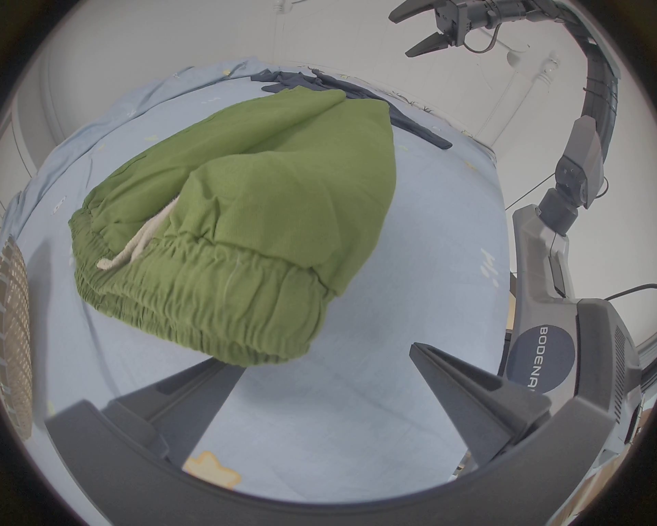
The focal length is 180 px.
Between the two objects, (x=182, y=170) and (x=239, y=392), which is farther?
(x=182, y=170)

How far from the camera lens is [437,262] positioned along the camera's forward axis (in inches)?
5.93

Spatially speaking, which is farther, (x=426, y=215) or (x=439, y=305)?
(x=426, y=215)

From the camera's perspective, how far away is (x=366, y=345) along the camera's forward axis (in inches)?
4.15

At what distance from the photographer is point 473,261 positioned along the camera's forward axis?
0.163 m

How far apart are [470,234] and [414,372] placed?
0.597 feet

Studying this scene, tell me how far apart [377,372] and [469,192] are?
32.0cm

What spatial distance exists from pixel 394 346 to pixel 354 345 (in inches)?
1.13

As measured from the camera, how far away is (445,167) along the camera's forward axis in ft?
0.877

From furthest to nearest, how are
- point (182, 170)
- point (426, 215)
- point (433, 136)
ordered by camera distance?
point (433, 136) > point (426, 215) > point (182, 170)

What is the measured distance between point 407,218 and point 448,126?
0.711 metres

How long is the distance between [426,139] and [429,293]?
14.80 inches

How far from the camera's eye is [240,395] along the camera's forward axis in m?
0.079

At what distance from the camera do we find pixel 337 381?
9.2cm

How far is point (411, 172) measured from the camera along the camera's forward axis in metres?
0.223

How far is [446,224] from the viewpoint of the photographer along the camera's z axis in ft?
0.597

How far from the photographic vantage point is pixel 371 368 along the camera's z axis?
9.9 cm

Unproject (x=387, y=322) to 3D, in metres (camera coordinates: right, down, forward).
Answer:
(0.040, 0.041, 0.115)

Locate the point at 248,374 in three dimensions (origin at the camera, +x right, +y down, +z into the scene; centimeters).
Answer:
(-4.6, 6.4, 8.6)

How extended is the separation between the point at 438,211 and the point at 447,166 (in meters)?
0.172

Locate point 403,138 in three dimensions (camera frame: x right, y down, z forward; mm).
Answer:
(148, -246, 291)

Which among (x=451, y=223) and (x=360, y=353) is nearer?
(x=360, y=353)

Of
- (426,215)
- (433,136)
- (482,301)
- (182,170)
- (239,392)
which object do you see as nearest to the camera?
(239,392)
